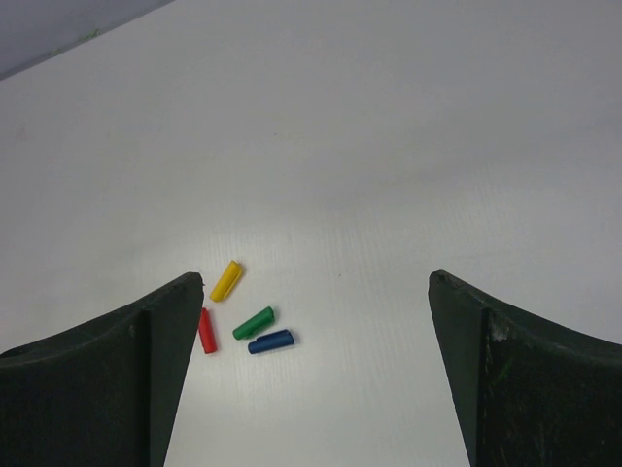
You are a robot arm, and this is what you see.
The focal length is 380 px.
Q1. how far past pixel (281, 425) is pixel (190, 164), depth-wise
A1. 10.3 cm.

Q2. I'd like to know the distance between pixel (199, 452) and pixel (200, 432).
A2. Roughly 1.7 cm.

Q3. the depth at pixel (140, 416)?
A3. It's roughly 9.8 cm from the lens.

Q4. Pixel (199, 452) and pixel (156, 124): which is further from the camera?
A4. Pixel (156, 124) sits farther back.

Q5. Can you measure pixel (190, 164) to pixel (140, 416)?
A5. Approximately 35.8 cm.

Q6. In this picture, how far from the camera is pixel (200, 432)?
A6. 33.7 cm.

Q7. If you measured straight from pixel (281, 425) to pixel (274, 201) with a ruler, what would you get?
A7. 20.0 cm or so.

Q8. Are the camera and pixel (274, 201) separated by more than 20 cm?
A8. yes

